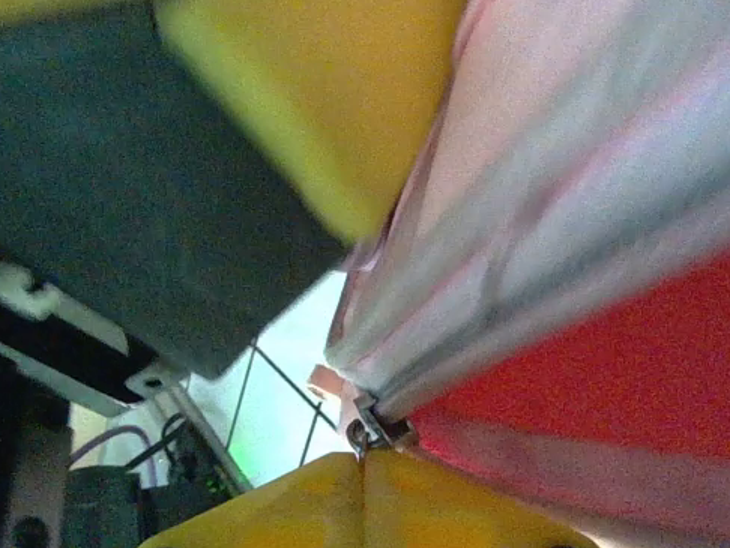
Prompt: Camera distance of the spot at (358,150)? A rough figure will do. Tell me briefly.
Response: 7 cm from the camera.

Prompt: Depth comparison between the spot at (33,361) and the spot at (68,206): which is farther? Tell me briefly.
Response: It would be the spot at (33,361).

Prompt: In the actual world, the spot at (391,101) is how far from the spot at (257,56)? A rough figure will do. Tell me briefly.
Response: Just about 2 cm.

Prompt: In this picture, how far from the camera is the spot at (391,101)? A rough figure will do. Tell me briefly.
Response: It's about 7 cm away.

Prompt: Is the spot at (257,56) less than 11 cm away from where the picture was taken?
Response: yes

